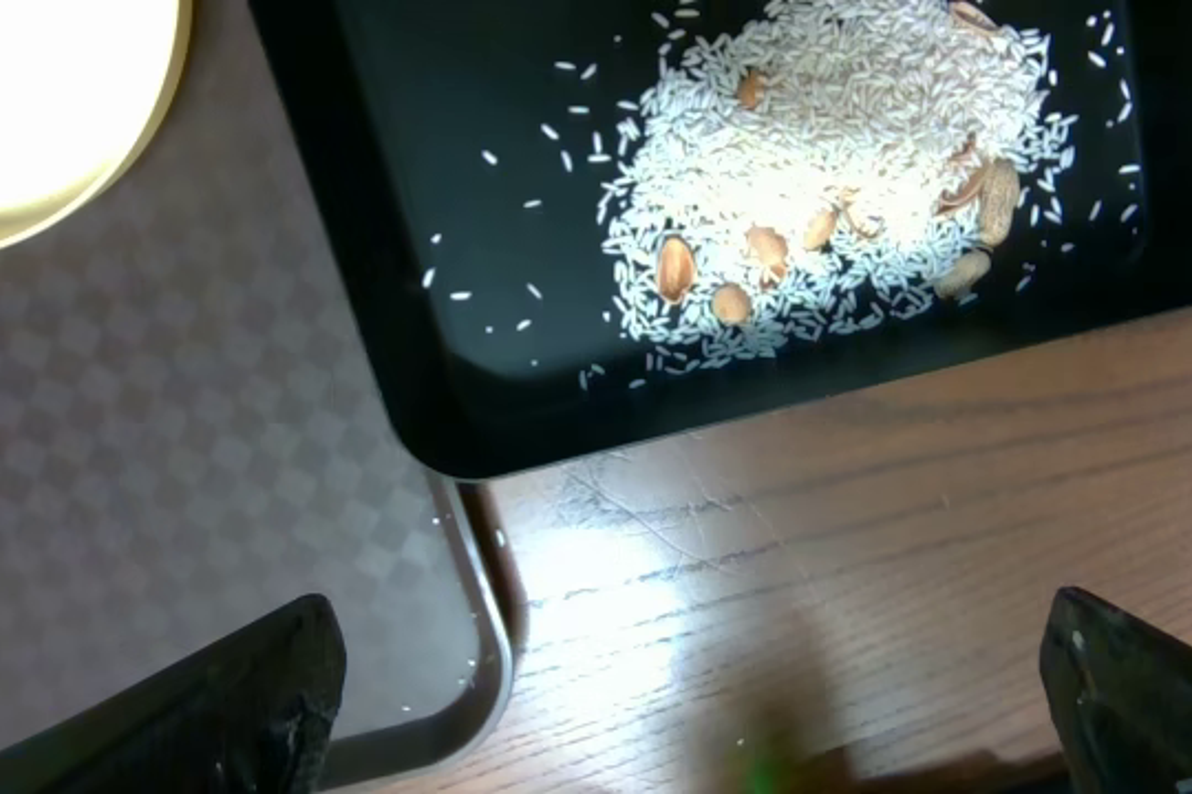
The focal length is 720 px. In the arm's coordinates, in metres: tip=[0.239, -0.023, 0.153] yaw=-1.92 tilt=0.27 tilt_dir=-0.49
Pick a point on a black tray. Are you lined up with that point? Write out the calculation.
Black tray: at (422, 84)
Spot straight below the gripper: (663, 435)
Error right in the image ~ -0.078 m
Error up in the image ~ 0.110 m
Image right, in the arm's axes = (cos(yaw), sin(yaw)) = (cos(-1.92), sin(-1.92)) = (-0.342, -0.940)
Image up, in the arm's axes = (-sin(yaw), cos(yaw)) = (0.940, -0.342)
Move = error right * image right + error up * image up = -0.078 * (-0.342, -0.940) + 0.110 * (0.940, -0.342) = (0.130, 0.036) m
New position = tip + move = (0.239, -0.023) + (0.130, 0.036) = (0.369, 0.013) m
Distance to move = sqrt(0.130**2 + 0.036**2) = 0.135 m
Lined up (within 0.02 m)? 0.135 >= 0.02, so no
